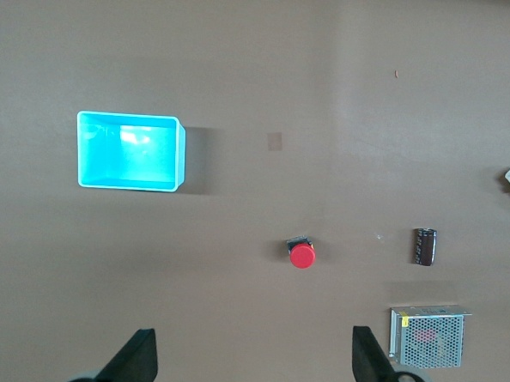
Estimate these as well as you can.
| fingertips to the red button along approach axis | 0.34m |
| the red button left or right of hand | Right |
